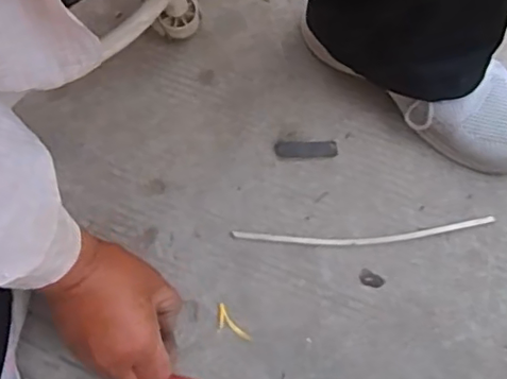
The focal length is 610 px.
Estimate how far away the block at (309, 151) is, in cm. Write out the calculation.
Opposite edges: (273, 150), (338, 150)
Actual size ≈ 6.0 cm
Size in the image = 338 − 273 = 65 px
Depth = focal length × actual size ÷ size in the image = 610 × 6.0 ÷ 65 = 56.3 cm
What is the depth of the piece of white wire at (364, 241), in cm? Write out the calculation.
Opposite edges: (231, 237), (494, 222)
Actual size ≈ 22.8 cm
Size in the image = √((494 − 231)² + (237 − 222)²) = 263 px
Depth = focal length × actual size ÷ size in the image = 610 × 22.8 ÷ 263 = 52.9 cm
